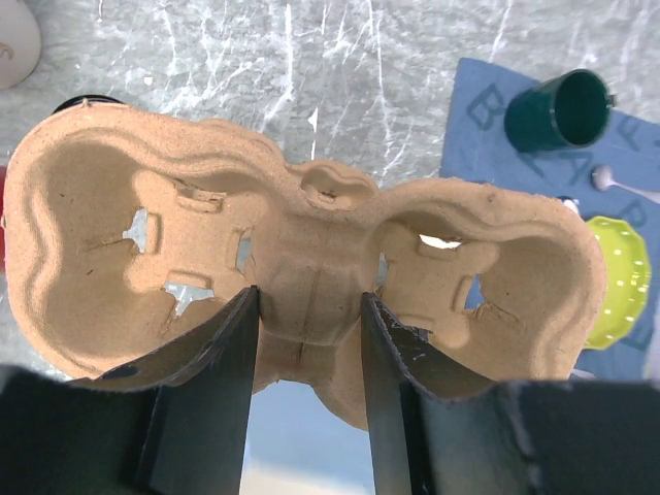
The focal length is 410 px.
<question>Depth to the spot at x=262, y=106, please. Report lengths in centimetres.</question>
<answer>44.6</answer>
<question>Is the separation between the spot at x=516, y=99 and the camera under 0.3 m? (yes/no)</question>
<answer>No</answer>
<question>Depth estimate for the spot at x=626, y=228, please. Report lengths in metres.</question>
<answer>0.585</answer>
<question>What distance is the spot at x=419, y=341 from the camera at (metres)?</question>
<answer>0.095</answer>
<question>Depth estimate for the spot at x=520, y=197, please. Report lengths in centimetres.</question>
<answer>13.5</answer>
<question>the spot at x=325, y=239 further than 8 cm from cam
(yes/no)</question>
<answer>Yes</answer>
